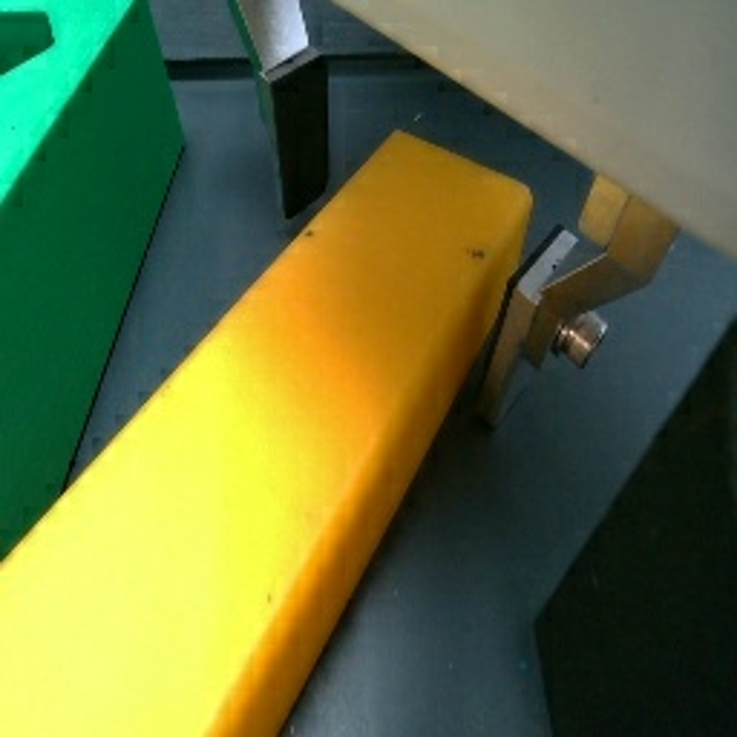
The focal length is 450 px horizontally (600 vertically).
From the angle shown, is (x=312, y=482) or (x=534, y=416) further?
(x=534, y=416)

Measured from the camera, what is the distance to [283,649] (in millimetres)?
77

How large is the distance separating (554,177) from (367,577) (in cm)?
15.2

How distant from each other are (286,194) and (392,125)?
7.7 centimetres

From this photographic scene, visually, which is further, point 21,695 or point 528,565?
point 528,565

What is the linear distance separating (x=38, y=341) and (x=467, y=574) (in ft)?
0.385

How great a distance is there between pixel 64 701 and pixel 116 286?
0.109 m

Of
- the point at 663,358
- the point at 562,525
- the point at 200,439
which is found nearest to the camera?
the point at 200,439

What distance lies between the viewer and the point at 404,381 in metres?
0.098

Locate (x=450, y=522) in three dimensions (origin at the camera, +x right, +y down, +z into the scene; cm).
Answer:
(2.3, 2.9, 11.6)

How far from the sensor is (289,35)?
143mm

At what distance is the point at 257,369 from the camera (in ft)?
0.331

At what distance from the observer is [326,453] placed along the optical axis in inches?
3.54

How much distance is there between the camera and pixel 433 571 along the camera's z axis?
0.110 meters

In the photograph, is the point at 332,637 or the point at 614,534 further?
the point at 332,637

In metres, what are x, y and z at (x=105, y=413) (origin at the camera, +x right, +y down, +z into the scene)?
(-0.078, 0.009, 0.136)

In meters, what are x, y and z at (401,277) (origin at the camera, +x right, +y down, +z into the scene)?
(0.011, -0.018, 0.114)

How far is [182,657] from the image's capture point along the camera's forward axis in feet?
0.235

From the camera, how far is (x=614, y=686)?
0.224 ft

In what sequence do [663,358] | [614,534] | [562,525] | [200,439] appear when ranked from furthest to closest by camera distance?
[663,358] > [562,525] > [200,439] > [614,534]

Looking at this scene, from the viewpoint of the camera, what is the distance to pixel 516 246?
0.435 ft

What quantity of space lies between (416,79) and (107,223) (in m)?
0.164
